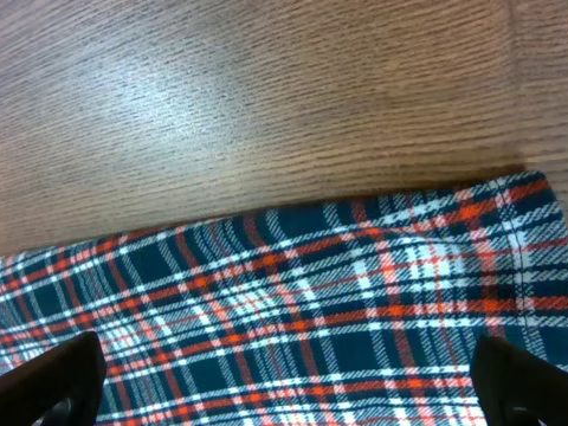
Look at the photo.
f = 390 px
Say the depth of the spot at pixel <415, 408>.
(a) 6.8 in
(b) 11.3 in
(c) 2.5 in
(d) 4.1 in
a
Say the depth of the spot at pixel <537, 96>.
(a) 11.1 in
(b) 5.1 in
b
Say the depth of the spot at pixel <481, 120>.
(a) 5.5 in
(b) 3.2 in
a
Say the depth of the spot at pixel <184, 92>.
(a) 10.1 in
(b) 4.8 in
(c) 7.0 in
c
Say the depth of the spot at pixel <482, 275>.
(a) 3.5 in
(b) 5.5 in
b
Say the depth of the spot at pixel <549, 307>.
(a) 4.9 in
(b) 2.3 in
a
